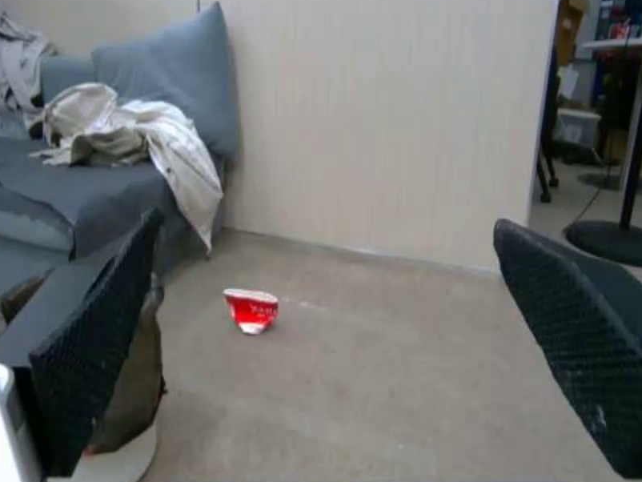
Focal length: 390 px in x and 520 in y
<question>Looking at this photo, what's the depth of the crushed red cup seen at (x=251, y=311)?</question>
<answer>1062 mm</answer>
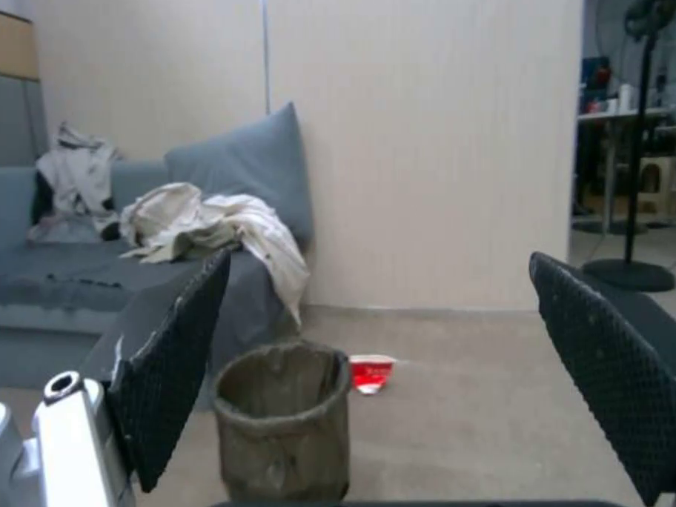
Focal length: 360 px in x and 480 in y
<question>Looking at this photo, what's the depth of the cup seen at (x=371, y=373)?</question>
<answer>1094 mm</answer>
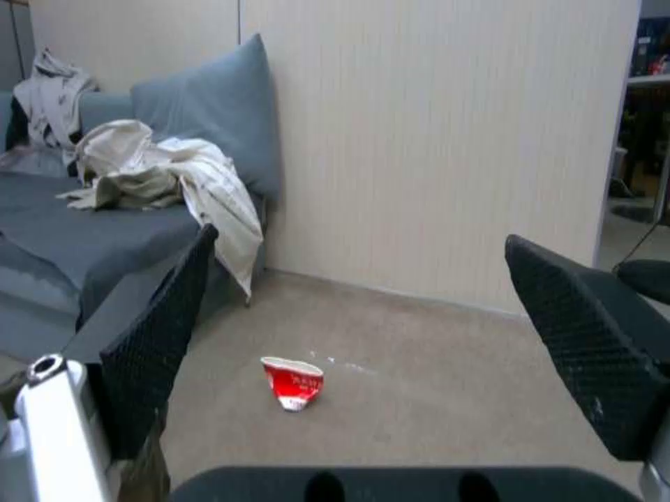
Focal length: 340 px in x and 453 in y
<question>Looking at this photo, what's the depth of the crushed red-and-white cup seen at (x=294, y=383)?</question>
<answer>823 mm</answer>
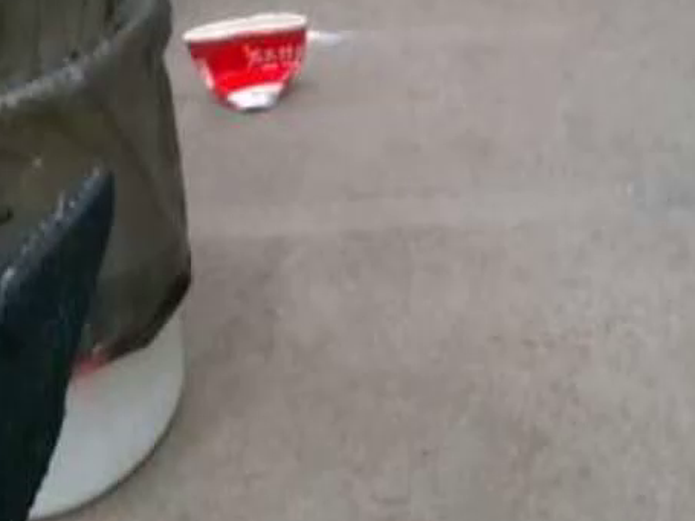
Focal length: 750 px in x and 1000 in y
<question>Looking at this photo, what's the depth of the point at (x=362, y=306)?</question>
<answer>659 mm</answer>
